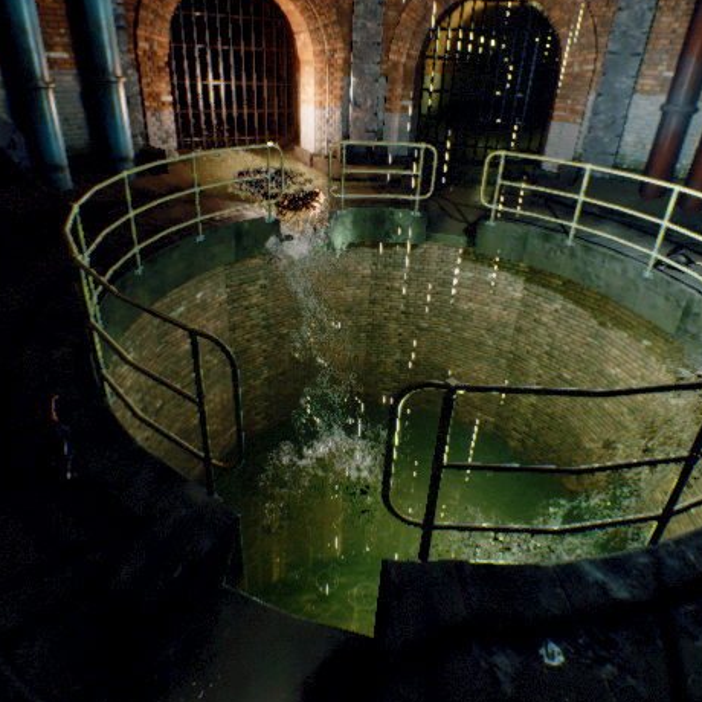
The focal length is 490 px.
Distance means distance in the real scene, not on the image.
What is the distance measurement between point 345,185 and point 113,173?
469 centimetres

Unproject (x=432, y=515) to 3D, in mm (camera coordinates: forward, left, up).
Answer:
(2830, -451, -893)

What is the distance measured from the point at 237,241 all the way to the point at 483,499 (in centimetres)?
859

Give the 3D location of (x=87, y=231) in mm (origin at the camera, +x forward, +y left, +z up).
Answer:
(7356, 4054, 1861)

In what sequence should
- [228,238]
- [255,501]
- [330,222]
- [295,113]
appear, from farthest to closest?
[295,113] > [255,501] > [330,222] > [228,238]

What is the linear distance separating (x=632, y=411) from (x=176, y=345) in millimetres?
7620

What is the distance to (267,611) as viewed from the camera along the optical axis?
3.22 metres

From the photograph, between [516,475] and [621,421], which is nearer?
[621,421]

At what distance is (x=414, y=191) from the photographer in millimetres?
10597

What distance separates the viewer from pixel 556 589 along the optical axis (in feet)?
9.43

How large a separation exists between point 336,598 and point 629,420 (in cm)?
975

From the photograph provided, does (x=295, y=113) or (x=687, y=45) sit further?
(x=295, y=113)

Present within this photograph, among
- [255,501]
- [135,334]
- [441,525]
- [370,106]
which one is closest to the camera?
[441,525]

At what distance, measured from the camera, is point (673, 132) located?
880cm

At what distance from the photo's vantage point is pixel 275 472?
479 inches

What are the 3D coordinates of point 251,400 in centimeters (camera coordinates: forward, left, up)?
(1059, 213, -101)

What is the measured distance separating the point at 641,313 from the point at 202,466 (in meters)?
8.29

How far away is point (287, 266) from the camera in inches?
376

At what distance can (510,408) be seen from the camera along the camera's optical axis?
10.7m

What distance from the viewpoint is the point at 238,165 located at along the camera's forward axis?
12.7 metres

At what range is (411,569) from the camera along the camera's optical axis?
3004 mm

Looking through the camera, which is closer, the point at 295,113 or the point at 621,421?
the point at 621,421

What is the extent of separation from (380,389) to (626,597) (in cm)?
906
